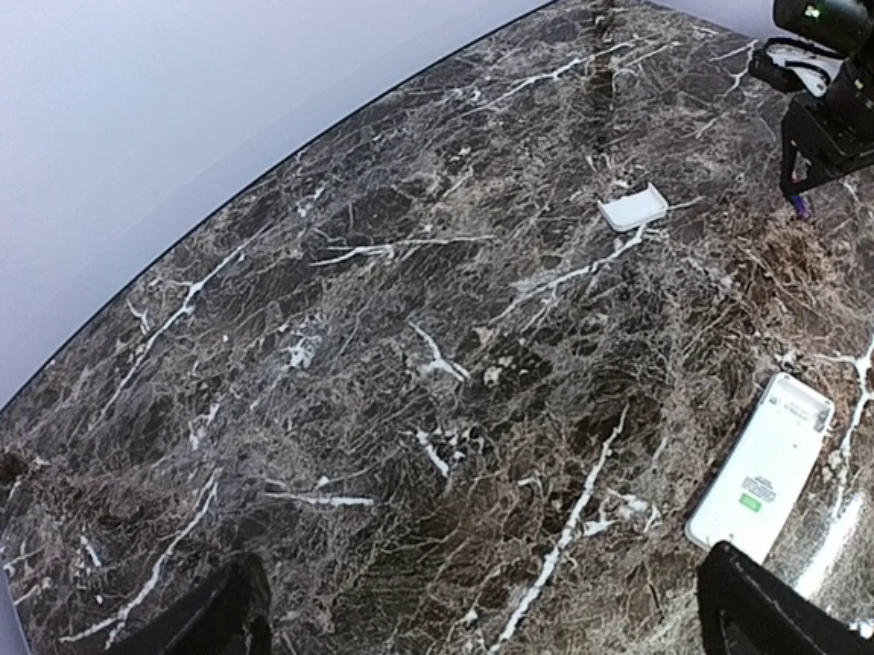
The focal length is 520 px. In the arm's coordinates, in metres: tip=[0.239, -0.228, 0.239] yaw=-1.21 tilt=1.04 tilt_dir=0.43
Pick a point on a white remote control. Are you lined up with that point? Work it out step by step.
White remote control: pixel (748, 503)
Where the gripper would land if lowered straight down: (531, 615)
Error right in the image ~ 0.139 m
Error up in the image ~ 0.051 m
Image right, in the arm's axes = (cos(yaw), sin(yaw)) = (cos(-1.21), sin(-1.21)) = (0.353, -0.936)
Image up, in the arm's axes = (-sin(yaw), cos(yaw)) = (0.936, 0.353)
Move = error right * image right + error up * image up = 0.139 * (0.353, -0.936) + 0.051 * (0.936, 0.353) = (0.097, -0.112) m
New position = tip + move = (0.239, -0.228) + (0.097, -0.112) = (0.336, -0.340) m
Length of the move = sqrt(0.097**2 + (-0.112)**2) = 0.148 m
Lined up (within 0.02 m)? 0.148 >= 0.02, so no
